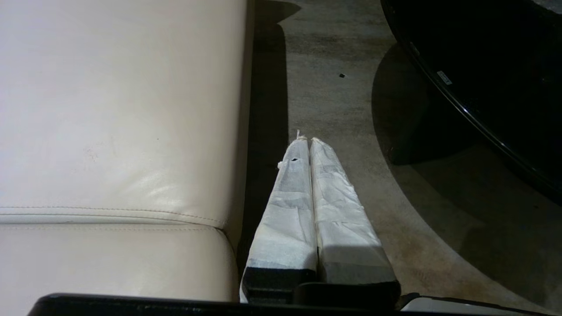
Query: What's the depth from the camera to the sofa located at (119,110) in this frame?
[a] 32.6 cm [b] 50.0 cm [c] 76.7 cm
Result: a
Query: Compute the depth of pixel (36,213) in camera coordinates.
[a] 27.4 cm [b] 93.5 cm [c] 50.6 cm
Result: a
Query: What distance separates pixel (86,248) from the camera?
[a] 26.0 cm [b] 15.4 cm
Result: a
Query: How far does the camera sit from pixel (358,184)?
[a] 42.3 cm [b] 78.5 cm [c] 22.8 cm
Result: b
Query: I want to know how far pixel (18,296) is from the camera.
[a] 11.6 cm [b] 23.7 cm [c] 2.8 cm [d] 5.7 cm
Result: b
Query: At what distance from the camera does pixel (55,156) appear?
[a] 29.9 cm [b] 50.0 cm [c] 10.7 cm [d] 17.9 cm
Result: a
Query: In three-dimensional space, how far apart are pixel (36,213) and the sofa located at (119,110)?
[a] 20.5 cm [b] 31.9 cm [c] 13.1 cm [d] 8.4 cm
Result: c
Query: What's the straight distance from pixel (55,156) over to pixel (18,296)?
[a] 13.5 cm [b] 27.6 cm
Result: a
